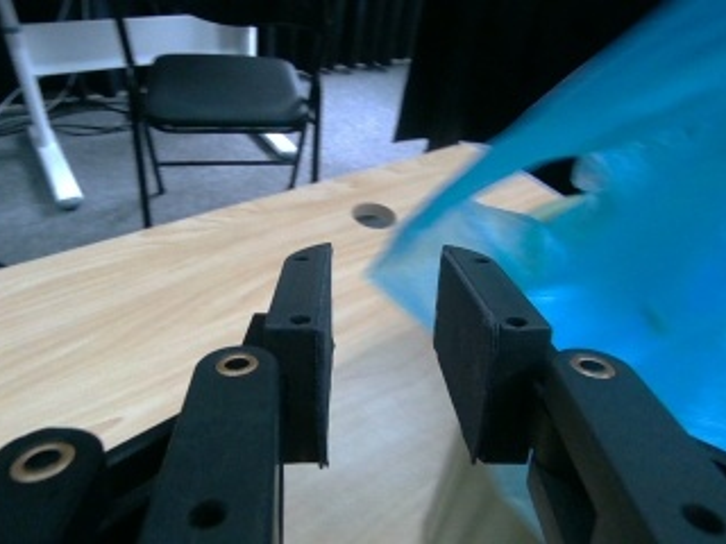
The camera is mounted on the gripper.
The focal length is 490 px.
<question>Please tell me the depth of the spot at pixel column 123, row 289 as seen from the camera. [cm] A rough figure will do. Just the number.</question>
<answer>42</answer>
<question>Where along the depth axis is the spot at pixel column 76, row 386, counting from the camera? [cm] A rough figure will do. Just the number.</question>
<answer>34</answer>
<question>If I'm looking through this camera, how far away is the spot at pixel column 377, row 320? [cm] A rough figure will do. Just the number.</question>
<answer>44</answer>
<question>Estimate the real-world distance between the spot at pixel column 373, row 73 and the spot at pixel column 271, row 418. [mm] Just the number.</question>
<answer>2753</answer>
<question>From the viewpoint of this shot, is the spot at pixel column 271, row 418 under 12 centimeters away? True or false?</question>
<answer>True</answer>
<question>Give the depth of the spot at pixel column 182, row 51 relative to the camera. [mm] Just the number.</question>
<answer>1712</answer>
